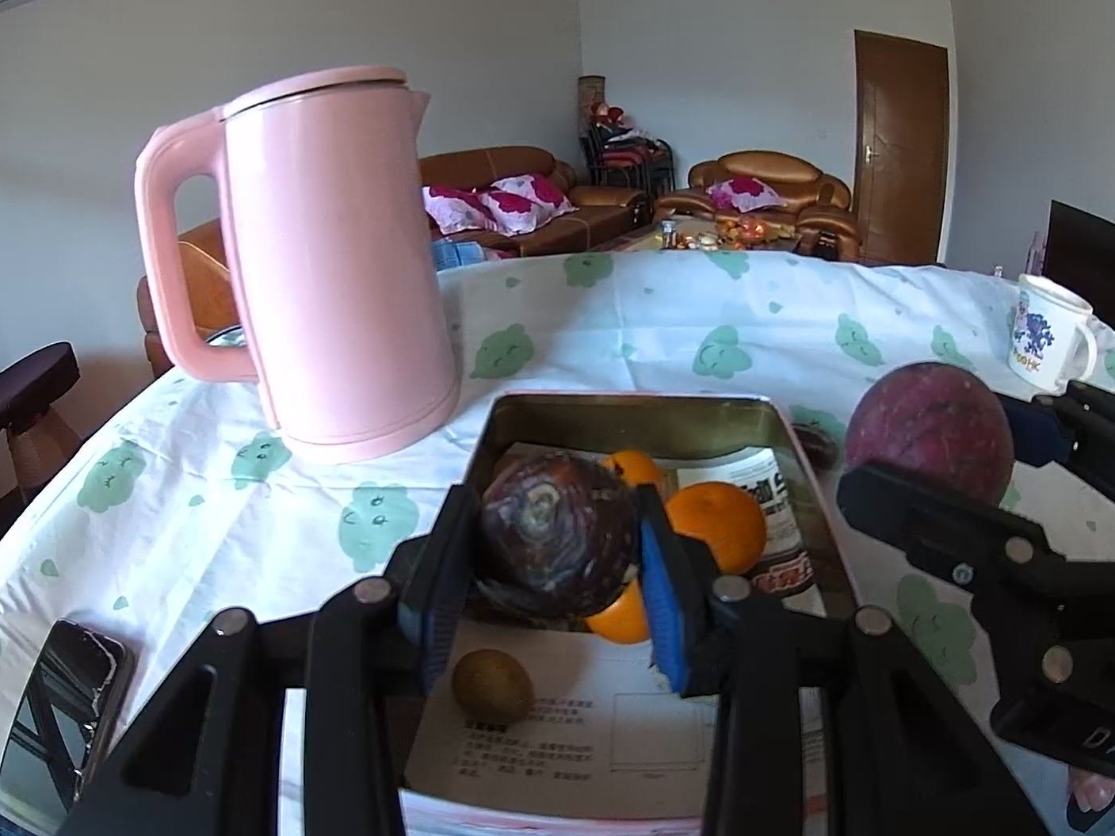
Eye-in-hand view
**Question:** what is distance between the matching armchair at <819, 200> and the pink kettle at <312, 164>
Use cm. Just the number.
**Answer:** 385.2

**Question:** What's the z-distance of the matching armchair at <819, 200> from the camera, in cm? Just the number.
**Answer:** 314.0

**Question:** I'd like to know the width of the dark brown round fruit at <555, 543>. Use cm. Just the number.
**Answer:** 3.5

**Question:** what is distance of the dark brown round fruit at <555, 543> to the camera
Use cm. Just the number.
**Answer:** 9.7

